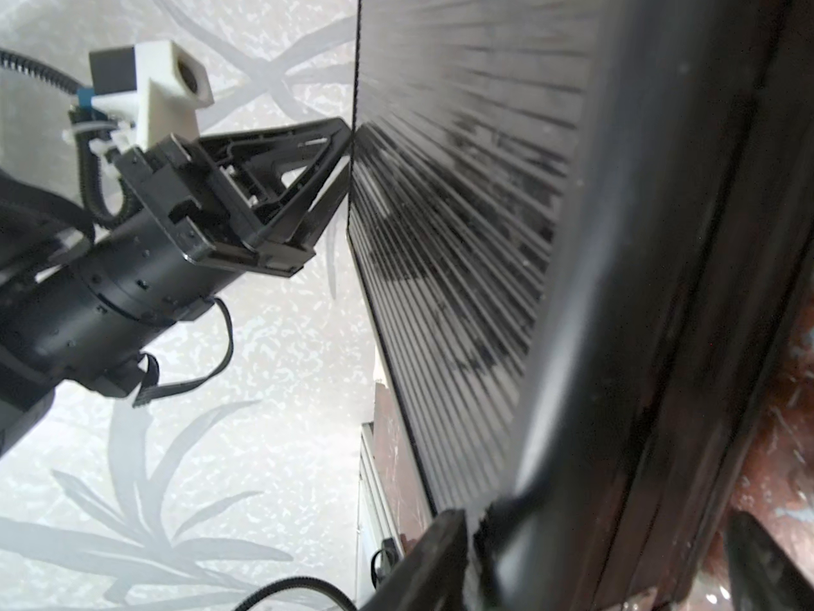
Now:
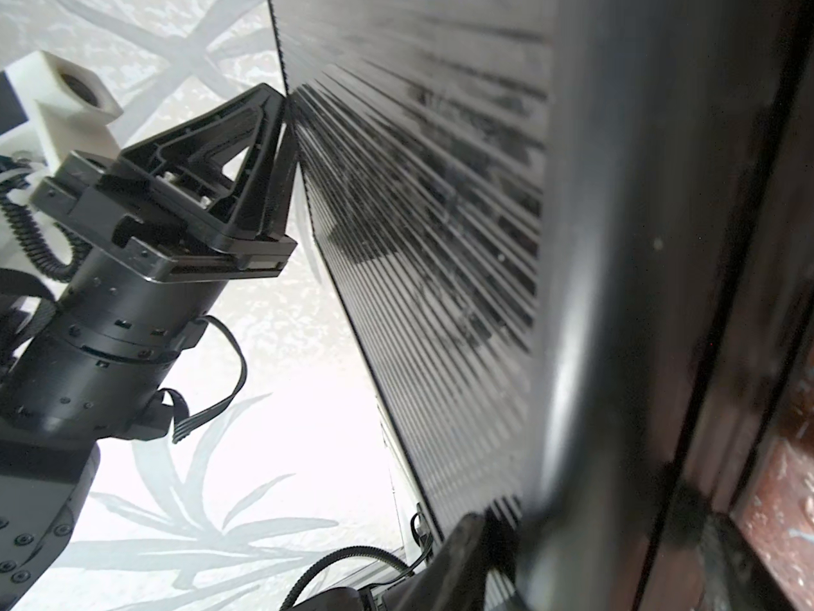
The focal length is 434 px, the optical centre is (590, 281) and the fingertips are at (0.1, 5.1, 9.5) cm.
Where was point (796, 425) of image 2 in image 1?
[789, 392]
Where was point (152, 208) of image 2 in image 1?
[208, 195]
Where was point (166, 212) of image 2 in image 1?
[216, 200]
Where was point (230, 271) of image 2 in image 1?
[250, 264]
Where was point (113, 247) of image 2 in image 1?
[166, 220]
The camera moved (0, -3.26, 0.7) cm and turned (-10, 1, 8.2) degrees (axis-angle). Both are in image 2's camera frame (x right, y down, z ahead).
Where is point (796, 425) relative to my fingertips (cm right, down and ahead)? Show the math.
Same point in image 1: (789, 392)
Lens distortion: small
Without the rotation = (789, 392) rotated by (10, -1, -8.2) degrees = (784, 286)
Disparity in y = 286 - 425 = -139 px
Pixels from centre = 286 - 281 = 5 px
Depth = (focal length * move down - pixels from centre * move ahead) / disparity = (434 * (-3.26) - 5 * 0.7) / (-139) = (-1414.84 - 3.5) / (-139) = -1418.34 / (-139) = 10.2 cm
Right of the camera ~ 4.8 cm
Down from the camera ~ 3.1 cm
From the fingertips = (right, down, depth) - fingertips = (4.8, 3.1, 10.2) - (0.1, 5.1, 9.5) = (4.7, -2.0, 0.7) cm
Would the fingertips close on that exact spot? maybe
